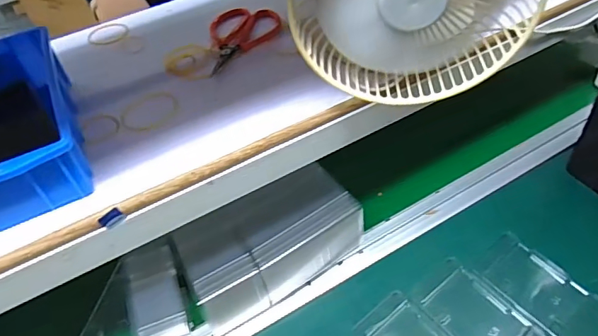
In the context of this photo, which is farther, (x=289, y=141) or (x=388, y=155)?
(x=388, y=155)

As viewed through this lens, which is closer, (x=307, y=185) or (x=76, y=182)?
(x=76, y=182)

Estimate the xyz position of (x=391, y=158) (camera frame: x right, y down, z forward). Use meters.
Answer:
(0.198, -0.022, 1.001)

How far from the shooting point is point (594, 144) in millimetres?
576

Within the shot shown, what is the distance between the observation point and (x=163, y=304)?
1.613 ft

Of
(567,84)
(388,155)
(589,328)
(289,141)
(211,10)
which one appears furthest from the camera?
(388,155)

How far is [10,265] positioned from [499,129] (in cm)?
81.0

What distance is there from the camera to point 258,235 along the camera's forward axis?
0.541m

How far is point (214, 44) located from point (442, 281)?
0.376 meters

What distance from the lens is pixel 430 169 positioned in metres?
0.979

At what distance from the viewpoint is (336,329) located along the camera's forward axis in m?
0.530

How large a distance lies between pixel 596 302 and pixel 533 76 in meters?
0.436

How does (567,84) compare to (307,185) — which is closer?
(307,185)

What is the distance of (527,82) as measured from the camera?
823 mm

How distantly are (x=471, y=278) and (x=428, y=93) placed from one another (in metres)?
0.244

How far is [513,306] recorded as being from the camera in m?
0.522

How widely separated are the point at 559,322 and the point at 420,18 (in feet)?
1.206

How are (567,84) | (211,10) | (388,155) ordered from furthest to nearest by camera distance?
(388,155) > (567,84) > (211,10)

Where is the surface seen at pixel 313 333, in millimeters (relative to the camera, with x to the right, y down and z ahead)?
(17, 179, 532)

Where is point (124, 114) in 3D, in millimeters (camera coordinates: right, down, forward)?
(-168, -53, 461)

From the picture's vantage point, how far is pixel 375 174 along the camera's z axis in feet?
3.331

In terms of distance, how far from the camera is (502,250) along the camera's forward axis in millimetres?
567

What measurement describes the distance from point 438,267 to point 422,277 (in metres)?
0.027
